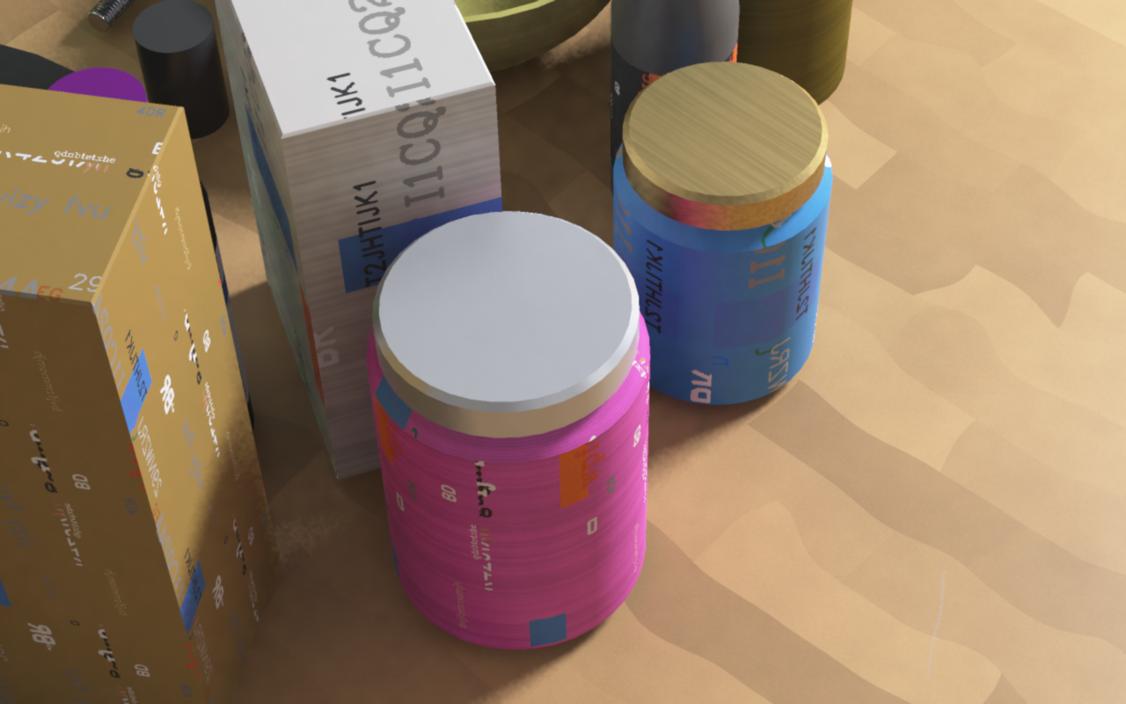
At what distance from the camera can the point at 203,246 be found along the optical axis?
550mm

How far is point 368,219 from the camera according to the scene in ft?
1.99

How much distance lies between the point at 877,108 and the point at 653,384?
0.549 feet

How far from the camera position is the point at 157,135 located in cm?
51.2

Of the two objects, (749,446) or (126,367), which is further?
(749,446)

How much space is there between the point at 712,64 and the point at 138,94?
18.6 centimetres

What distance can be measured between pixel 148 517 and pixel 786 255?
22.2 cm

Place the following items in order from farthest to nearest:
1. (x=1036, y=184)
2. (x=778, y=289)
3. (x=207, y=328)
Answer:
(x=1036, y=184) > (x=778, y=289) > (x=207, y=328)

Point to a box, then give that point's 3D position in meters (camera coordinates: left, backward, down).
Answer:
[354, 170], at (0.059, -0.589, -0.051)

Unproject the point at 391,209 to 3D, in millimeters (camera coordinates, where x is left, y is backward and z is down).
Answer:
(50, -606, -41)

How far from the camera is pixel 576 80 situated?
0.81 metres

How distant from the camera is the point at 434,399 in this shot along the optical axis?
0.56 meters

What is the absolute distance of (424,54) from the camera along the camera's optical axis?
0.59 m

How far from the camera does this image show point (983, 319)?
0.73 metres

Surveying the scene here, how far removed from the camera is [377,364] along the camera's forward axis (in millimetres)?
588

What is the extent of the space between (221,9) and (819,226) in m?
0.20

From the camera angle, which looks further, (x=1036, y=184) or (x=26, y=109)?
(x=1036, y=184)

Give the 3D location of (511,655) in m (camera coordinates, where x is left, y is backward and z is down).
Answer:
(0.016, -0.647, 0.094)
